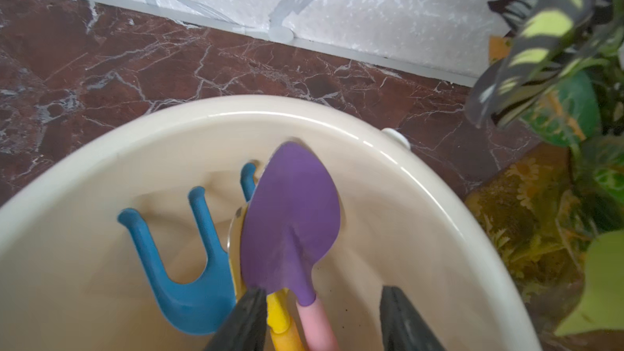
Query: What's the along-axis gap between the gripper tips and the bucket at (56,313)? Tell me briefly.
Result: That'd be 0.013 metres.
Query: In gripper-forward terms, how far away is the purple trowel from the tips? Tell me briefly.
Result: It's 0.060 metres.
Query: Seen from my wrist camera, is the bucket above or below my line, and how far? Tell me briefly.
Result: Go 0.030 metres down.
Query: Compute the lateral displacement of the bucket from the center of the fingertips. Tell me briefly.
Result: Should be 0.122 metres to the left.
